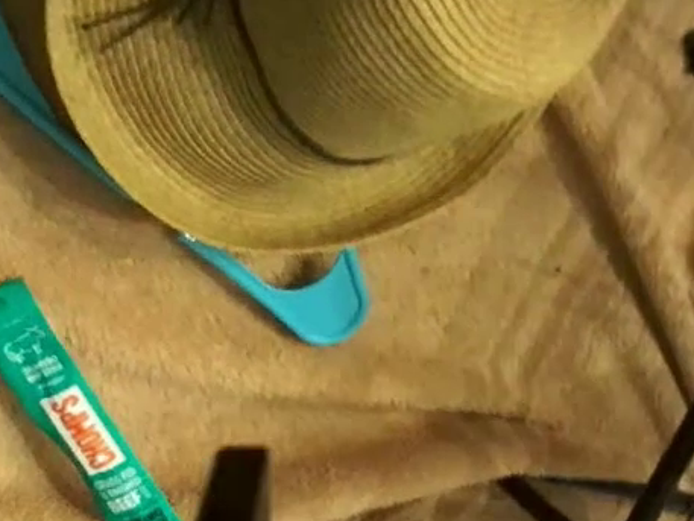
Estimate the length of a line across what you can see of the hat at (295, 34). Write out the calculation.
Real span ≈ 21.7 cm
Edge pixels: (43, 34), (605, 34)
Span in pixels = 605 - 43 = 562 px
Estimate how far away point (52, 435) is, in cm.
52.5
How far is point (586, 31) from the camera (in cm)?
43.9
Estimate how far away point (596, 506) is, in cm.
75.7
